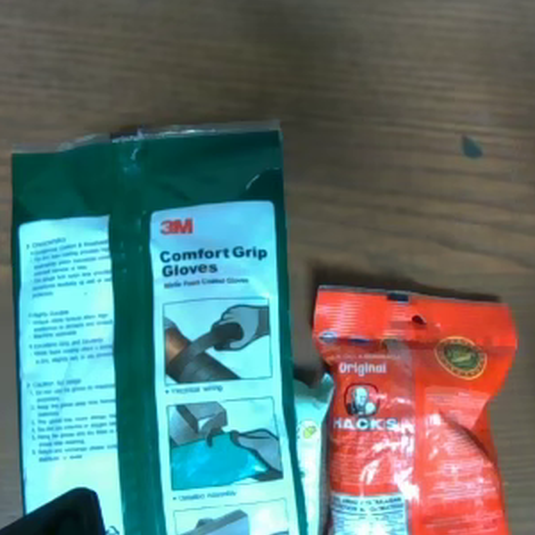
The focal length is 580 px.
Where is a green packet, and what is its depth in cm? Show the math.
Pixel: (148, 207)
Edges: (20, 396), (291, 379)
Span in the image = √((291 − 20)² + (396 − 379)²) = 272 px
Actual span ≈ 13.1 cm
Depth = focal length × actual span ÷ span in the image = 580 × 13.1 ÷ 272 = 27.9 cm
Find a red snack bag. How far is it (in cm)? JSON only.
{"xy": [418, 350], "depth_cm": 30.3}
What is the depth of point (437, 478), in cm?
29.7
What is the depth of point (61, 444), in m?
0.271
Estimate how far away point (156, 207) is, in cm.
28.2
